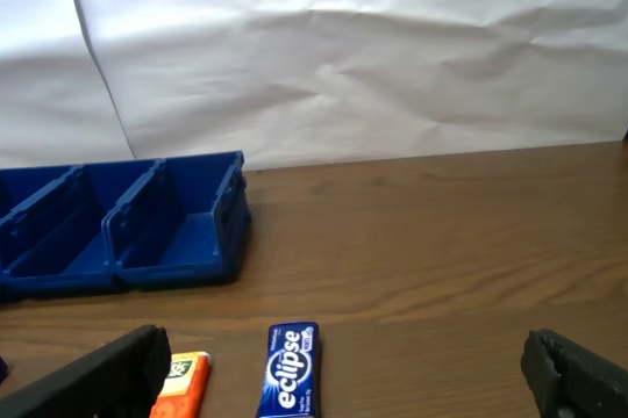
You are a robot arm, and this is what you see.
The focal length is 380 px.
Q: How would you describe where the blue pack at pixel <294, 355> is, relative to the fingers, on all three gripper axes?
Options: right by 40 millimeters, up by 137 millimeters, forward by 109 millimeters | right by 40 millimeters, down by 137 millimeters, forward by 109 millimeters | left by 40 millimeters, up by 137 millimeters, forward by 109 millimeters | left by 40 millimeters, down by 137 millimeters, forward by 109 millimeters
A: left by 40 millimeters, down by 137 millimeters, forward by 109 millimeters
